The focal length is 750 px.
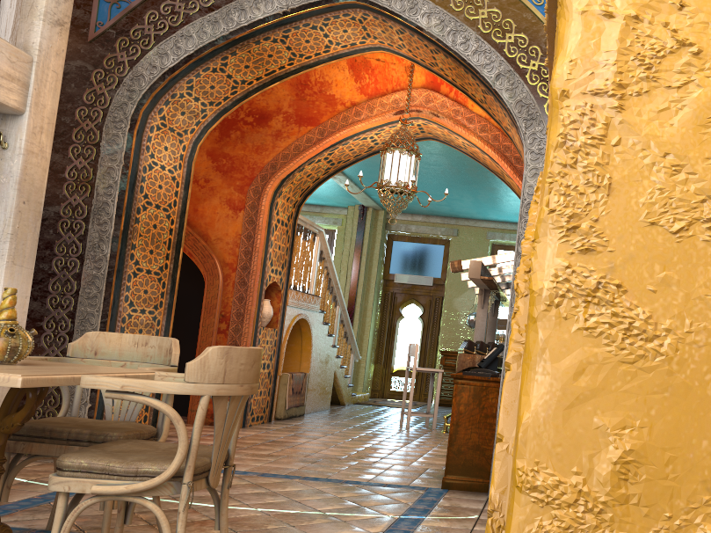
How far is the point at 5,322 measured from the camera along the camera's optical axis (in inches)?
150

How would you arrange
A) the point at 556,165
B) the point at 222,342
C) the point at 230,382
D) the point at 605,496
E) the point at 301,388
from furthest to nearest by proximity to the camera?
the point at 301,388
the point at 222,342
the point at 230,382
the point at 556,165
the point at 605,496

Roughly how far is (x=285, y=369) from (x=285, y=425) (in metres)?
1.97

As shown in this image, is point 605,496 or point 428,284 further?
point 428,284

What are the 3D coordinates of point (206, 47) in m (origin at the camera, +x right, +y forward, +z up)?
(-1.32, 7.67, 2.00)

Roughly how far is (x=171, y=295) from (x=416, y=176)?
3.01 m

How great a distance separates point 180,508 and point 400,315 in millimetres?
15063

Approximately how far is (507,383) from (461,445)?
587 centimetres

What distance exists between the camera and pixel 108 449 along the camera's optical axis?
371 centimetres

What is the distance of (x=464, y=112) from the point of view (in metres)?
10.2

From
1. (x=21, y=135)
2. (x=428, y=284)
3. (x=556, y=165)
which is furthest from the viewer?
(x=428, y=284)

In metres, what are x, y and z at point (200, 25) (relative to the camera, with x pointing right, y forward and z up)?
(-1.36, 7.61, 2.16)

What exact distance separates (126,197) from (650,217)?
284 inches

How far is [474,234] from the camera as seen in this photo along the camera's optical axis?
17883 mm

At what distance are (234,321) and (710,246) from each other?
32.9ft

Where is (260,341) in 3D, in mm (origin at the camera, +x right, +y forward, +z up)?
(-1232, 10937, -1040)

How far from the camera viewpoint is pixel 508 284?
47.6 ft

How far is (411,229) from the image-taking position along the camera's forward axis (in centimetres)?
1823

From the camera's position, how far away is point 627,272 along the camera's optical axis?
92cm

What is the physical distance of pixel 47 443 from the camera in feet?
14.2

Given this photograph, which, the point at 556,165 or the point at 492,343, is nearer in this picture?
the point at 556,165

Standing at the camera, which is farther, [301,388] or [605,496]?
[301,388]

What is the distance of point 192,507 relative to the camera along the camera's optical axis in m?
5.62
